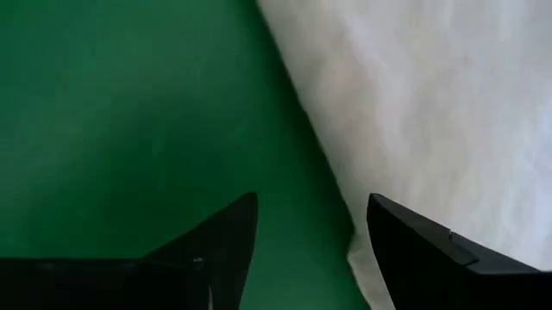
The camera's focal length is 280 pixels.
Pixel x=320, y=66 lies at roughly 5 inches from the camera.
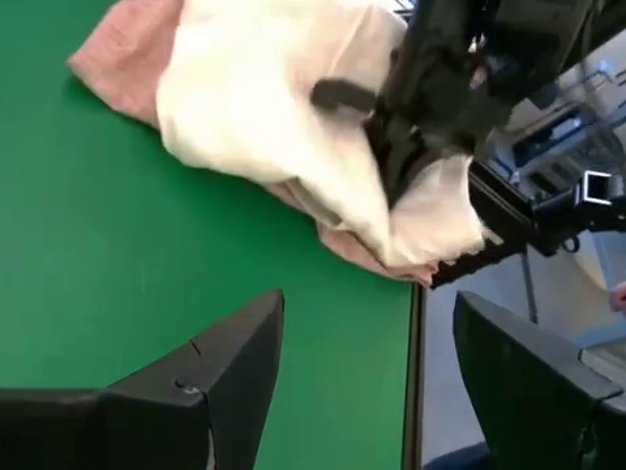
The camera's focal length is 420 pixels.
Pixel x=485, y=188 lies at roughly 22 inches from the camera.
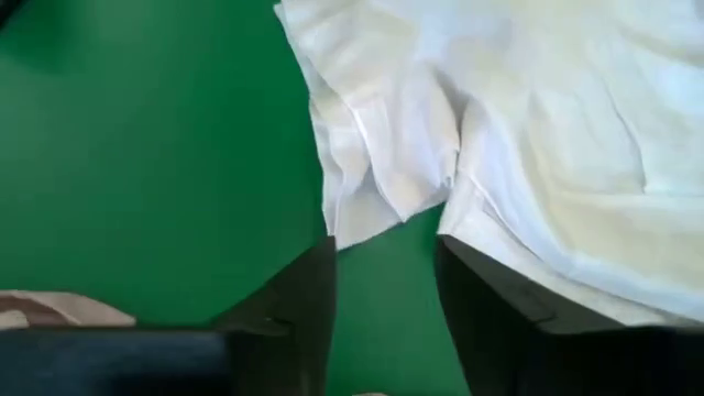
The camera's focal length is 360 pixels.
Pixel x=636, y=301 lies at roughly 9 inches from the camera.
